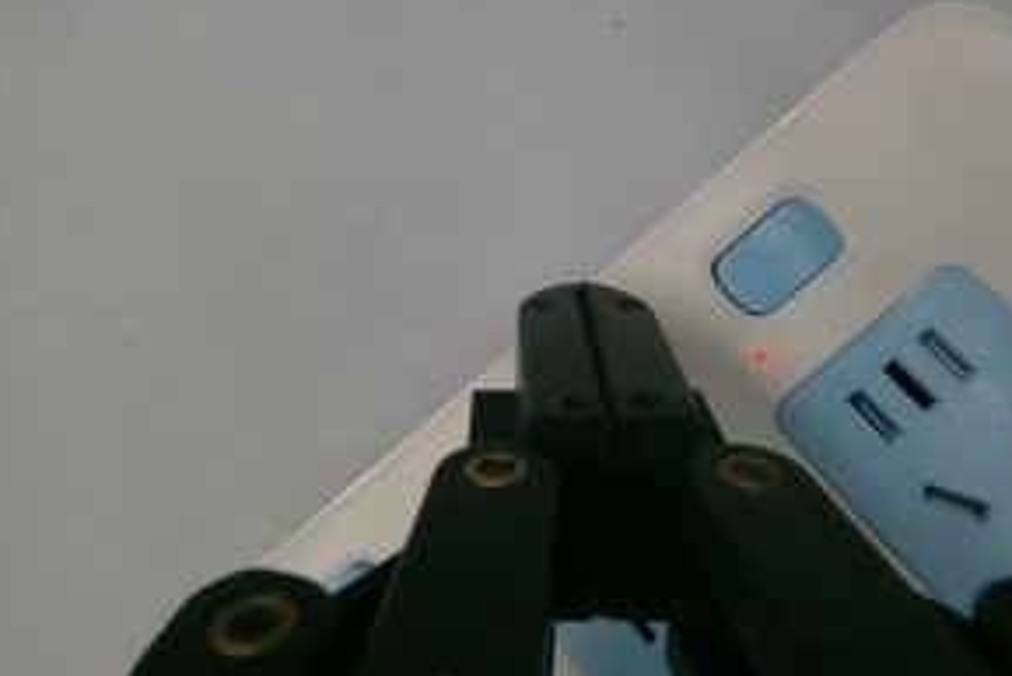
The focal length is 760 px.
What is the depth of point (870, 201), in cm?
11.0
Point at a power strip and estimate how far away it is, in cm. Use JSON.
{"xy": [940, 285], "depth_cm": 10.5}
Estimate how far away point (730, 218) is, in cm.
11.4
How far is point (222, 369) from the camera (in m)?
0.160
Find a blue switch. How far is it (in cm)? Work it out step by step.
Pixel: (786, 246)
Edge pixels: (729, 297), (825, 215)
Span in the image = sqrt((825 - 729)^2 + (297 - 215)^2) = 126 px
Real span ≈ 1.8 cm
Distance = focal length * real span / span in the image = 760 * 1.8 / 126 = 10.9 cm
